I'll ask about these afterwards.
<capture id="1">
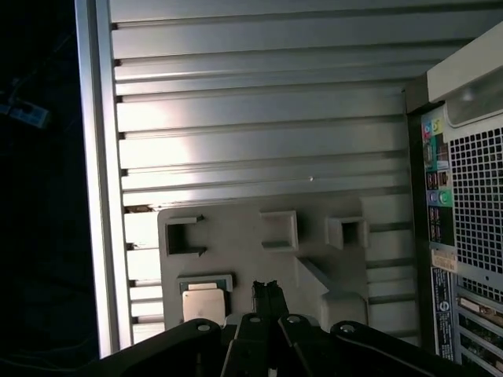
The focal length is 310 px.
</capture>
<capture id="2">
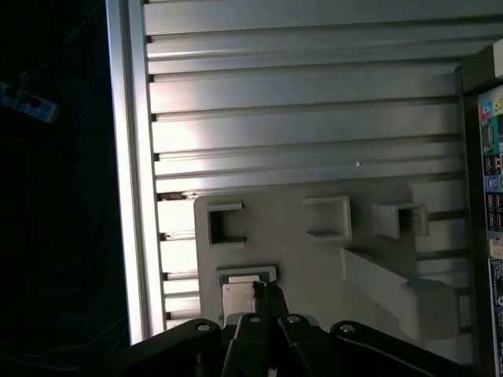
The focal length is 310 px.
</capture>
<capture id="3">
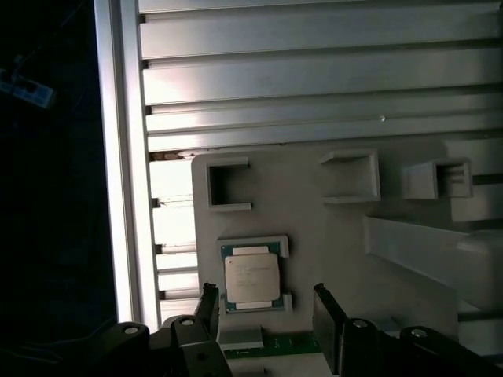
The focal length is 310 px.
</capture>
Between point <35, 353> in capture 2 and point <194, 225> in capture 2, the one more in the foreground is point <194, 225> in capture 2.
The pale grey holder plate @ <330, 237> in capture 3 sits 26.2 cm from the camera.
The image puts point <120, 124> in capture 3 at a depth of 26.6 cm.
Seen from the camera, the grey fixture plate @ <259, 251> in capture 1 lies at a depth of 33.0 cm.
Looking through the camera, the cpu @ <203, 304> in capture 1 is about 31.3 cm away.
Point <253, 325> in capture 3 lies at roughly 26.1 cm from the camera.
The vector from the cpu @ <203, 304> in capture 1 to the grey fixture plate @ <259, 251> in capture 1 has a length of 7.9 cm.
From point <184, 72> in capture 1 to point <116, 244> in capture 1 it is 20.0 cm.
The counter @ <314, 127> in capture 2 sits 31.4 cm from the camera.
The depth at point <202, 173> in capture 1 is 33.6 cm.
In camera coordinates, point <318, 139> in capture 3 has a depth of 26.8 cm.
